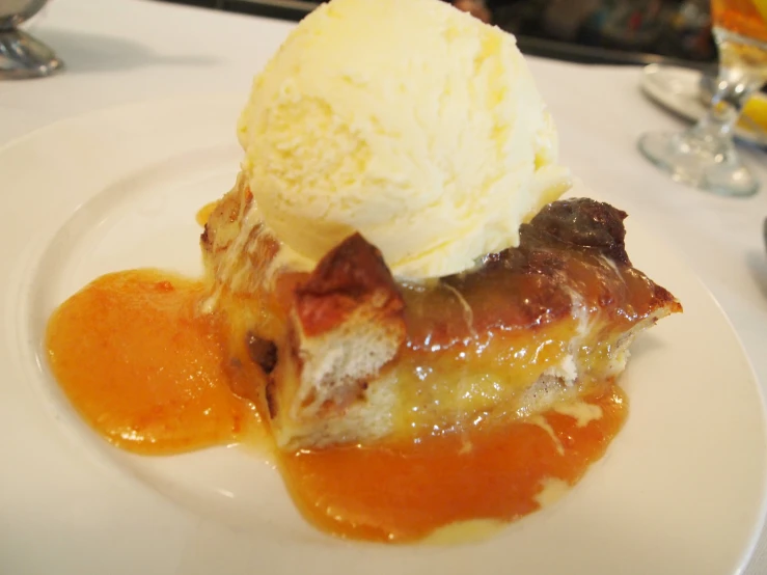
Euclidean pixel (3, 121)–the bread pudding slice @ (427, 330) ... 0.141 m.
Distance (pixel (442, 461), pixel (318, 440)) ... 0.026 m.
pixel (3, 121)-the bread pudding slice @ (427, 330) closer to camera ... The bread pudding slice @ (427, 330).
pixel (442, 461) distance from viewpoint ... 0.168 m.
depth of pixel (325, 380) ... 0.163 m.
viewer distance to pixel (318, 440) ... 0.168 m.
